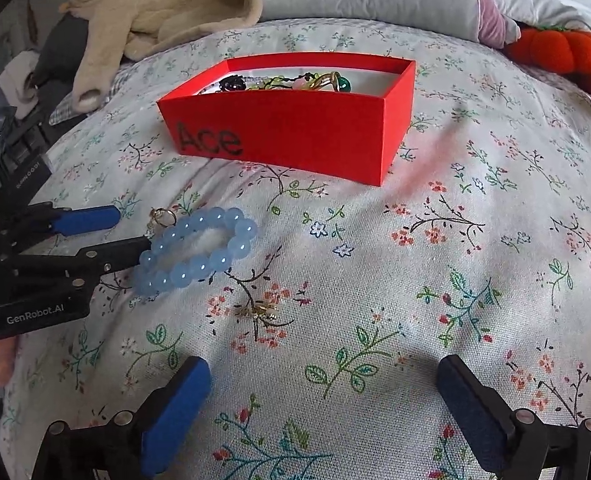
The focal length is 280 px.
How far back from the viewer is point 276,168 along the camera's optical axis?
7.30 inches

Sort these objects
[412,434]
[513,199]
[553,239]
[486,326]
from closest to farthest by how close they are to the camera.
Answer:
[412,434] < [486,326] < [553,239] < [513,199]

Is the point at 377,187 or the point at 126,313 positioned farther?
the point at 377,187

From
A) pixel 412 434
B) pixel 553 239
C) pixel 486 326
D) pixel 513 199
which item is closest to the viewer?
pixel 412 434

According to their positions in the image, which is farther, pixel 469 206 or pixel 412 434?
pixel 469 206

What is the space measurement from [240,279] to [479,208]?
0.14m

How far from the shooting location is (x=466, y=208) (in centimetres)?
14.4

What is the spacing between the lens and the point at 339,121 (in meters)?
0.14

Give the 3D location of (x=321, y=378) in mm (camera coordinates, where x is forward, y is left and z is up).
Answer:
(97, -9, -52)

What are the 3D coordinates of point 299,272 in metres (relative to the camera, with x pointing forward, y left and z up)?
(0.131, -0.002, -0.015)

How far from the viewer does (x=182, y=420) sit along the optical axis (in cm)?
7.4

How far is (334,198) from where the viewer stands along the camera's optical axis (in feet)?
0.51

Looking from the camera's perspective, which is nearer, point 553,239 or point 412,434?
point 412,434

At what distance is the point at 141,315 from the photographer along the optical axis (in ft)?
0.41

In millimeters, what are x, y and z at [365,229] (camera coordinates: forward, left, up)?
(143, -36, 6)

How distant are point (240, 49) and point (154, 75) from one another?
24.1 centimetres

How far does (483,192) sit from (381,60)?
0.12 metres

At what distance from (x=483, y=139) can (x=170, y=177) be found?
0.26 m

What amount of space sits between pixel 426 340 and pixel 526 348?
54 millimetres

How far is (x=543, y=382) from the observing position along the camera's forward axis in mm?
77

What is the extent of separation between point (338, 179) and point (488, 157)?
123mm

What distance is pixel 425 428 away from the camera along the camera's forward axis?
78 mm

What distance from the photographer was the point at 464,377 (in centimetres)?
7.3
